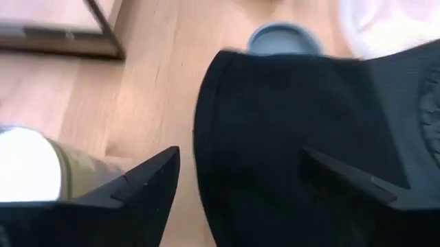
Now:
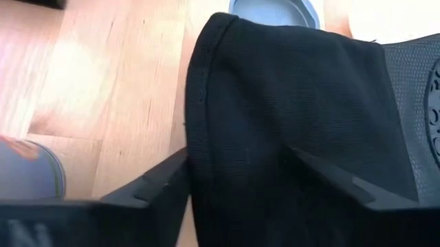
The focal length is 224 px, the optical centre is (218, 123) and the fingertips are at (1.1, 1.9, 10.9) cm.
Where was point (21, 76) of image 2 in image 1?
[98, 115]
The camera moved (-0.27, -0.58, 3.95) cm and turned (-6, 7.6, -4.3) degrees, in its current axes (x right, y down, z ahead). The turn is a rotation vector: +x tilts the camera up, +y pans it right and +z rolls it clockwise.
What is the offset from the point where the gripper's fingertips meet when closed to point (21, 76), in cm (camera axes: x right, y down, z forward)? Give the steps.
Match in image 1: (98, 115)
Lens distortion: small
With the camera's turn undone = (98, 115) rotated by (6, -7.6, 4.3) degrees = (57, 78)
Shift in x = 57 - 21 = 36 px
Pixels from centre = 57 - 218 = -161 px
Depth = (focal length · move right - pixels from centre · move ahead) / shift = (224 · (-0.27) - (-161) · 3.95) / 36 = (-60.48 - (-635.95)) / 36 = 575.47 / 36 = 16.0 cm
Right of the camera ≈ -14.3 cm
Down from the camera ≈ -3.4 cm
Offset = (right, down, depth) - fingertips = (-14.3, -3.4, 16.0) - (1.1, 1.9, 10.9) = (-15.4, -5.3, 5.1) cm
Is that point where the fingertips would close? no
